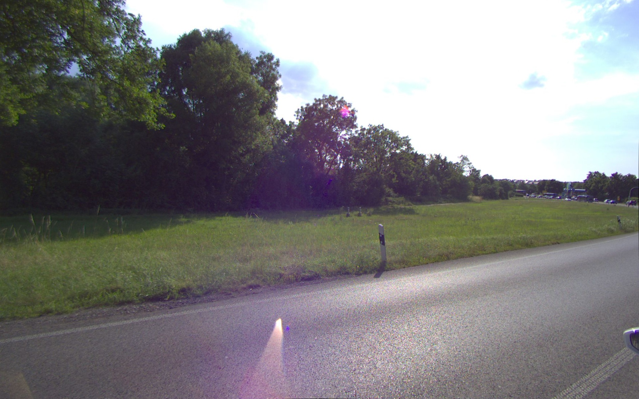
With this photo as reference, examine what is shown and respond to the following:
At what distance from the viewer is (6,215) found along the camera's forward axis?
58.9 ft

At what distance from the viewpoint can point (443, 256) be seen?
9.09m

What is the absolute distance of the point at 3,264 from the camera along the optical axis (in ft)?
22.1

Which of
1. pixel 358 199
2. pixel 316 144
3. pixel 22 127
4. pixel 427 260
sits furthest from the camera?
pixel 358 199

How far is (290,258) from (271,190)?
2865cm

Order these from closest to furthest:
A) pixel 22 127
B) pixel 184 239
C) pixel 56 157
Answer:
pixel 184 239
pixel 22 127
pixel 56 157

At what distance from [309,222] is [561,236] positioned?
14.8 metres

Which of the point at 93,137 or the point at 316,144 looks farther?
the point at 316,144

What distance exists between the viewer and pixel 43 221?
57.8 feet

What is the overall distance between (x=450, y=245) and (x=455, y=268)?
3.31 metres

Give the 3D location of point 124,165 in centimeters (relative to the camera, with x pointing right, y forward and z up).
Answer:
(-1625, 2694, 291)

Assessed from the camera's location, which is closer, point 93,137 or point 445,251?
point 445,251

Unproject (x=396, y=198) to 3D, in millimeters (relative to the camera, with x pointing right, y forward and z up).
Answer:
(13766, 60683, 661)

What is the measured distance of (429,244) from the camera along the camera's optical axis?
10320 millimetres

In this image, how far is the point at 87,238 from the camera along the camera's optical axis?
14106mm

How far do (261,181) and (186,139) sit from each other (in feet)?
30.6

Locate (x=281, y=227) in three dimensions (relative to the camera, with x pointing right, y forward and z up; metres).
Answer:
(-2.43, 19.83, -1.48)

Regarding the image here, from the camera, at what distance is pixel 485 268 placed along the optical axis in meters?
7.59

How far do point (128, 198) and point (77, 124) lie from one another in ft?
20.3

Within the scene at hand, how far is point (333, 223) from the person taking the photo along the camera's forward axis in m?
23.9

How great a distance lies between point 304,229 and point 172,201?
1596 centimetres

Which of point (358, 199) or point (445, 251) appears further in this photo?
point (358, 199)

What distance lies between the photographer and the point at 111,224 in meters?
17.7
